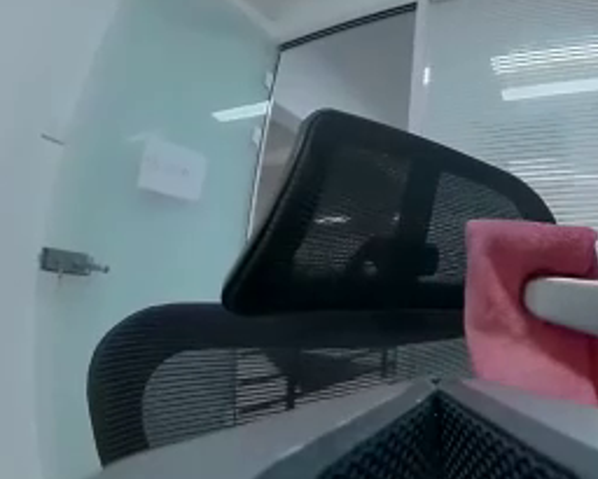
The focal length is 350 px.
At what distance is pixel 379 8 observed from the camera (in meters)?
1.490

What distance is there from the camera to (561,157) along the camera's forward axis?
0.912 metres

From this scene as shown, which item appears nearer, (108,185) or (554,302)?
(554,302)

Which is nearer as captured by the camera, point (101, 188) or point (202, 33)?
point (101, 188)

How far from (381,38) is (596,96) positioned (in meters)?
1.027

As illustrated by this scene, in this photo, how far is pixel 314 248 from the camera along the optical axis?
0.809ft

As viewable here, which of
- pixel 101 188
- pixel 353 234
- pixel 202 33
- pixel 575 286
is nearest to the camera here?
pixel 575 286

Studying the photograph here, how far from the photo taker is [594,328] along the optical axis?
0.470 ft

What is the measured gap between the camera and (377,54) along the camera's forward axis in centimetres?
150.2

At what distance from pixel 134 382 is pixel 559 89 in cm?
135.5

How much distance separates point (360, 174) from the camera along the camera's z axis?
0.266m

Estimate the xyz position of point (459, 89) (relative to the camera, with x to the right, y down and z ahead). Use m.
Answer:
(0.590, -0.585, 1.188)

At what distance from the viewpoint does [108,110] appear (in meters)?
1.336

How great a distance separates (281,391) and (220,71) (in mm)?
1718

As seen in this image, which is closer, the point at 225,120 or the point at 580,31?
the point at 580,31

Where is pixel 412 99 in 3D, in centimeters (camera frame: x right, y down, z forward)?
(43.3, -57.0, 130.8)

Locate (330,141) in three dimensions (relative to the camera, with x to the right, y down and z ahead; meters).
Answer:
(0.020, -0.067, 0.240)

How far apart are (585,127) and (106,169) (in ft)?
5.668

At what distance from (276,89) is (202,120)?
51.6 centimetres

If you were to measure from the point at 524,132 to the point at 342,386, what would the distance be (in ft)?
3.680

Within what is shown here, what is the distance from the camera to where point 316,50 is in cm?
177.7

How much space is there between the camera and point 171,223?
154.9 centimetres

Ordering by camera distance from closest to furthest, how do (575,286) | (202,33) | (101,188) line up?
1. (575,286)
2. (101,188)
3. (202,33)
